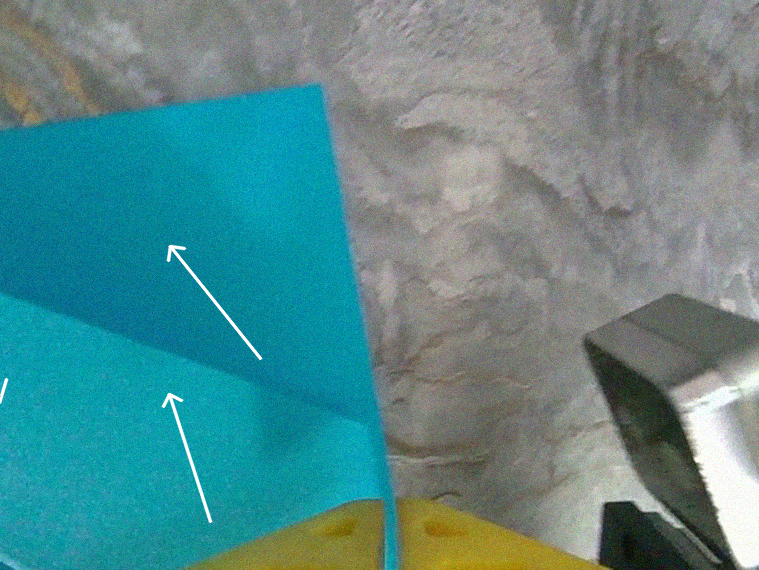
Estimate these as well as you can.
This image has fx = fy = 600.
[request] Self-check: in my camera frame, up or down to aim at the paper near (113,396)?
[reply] Camera frame says up.
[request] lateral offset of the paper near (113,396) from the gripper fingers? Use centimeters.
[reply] Roughly 3.8cm to the left for the paper near (113,396).
